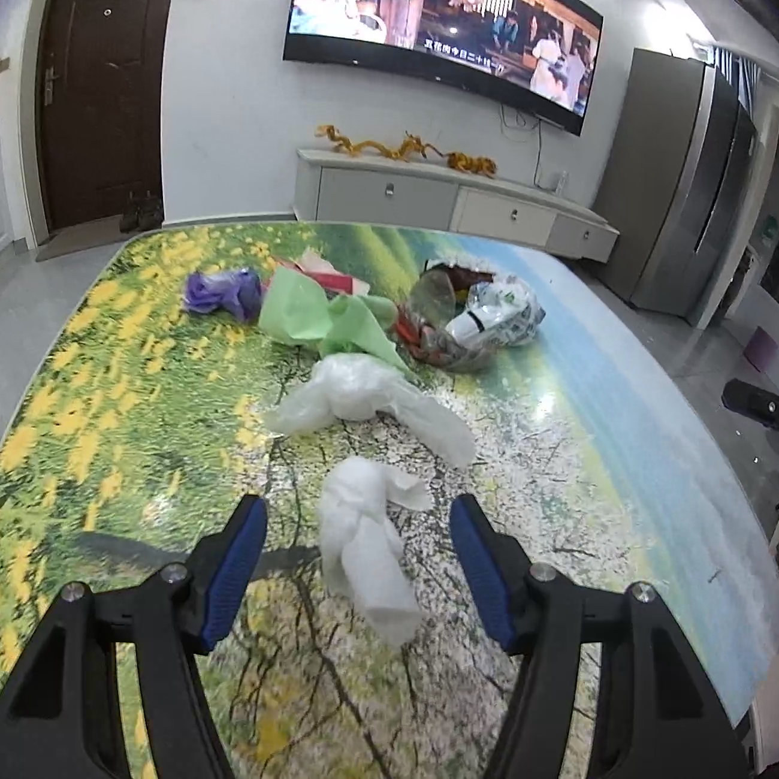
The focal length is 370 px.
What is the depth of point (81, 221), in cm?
158.3
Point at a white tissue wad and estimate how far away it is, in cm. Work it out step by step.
Position in the image: (352, 388)
Endpoints: (295, 388), (463, 420)
Apparent size = sqrt((463 - 295)^2 + (420 - 388)^2) = 171 px
Actual size: about 8.6 cm
Distance from the camera = focal length * actual size / apparent size = 370 * 8.6 / 171 = 18.6 cm
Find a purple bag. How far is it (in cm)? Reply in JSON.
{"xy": [232, 290], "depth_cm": 23.8}
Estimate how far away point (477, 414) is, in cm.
21.7
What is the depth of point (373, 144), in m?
1.256
